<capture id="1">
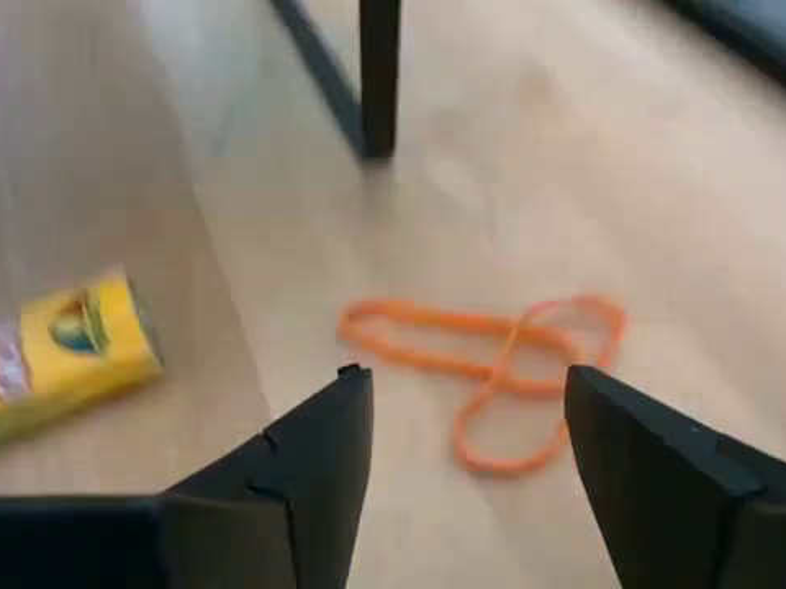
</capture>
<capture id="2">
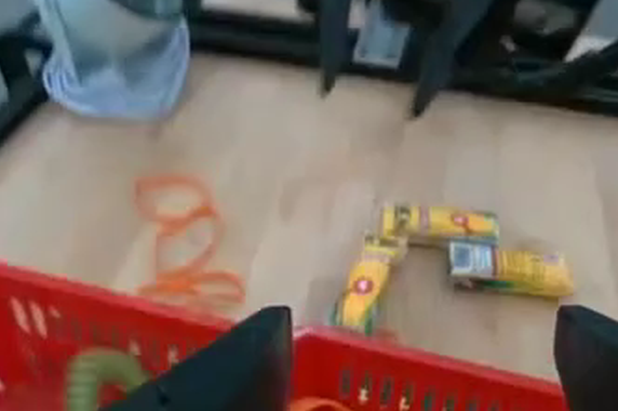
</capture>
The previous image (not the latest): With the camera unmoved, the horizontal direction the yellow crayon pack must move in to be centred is right.
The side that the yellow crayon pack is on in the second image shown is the right.
